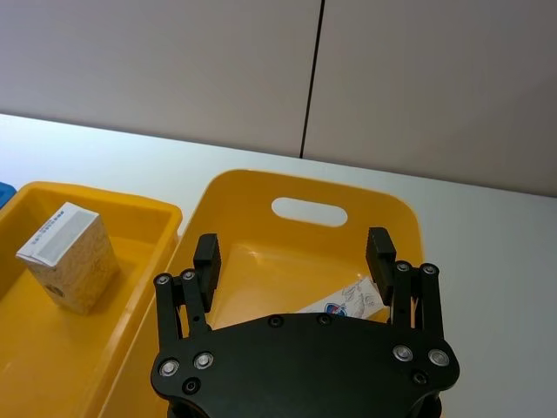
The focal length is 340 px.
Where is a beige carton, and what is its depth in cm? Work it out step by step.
Pixel: (69, 258)
Opposite edges: (44, 288), (105, 228)
Size in pixels = sqrt((105 - 44)^2 + (288 - 228)^2) = 86 px
True size: about 7.4 cm
Depth = focal length * true size / size in pixels = 340 * 7.4 / 86 = 29.3 cm
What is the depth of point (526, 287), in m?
0.406
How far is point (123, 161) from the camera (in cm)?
51.3
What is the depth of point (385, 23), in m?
0.369
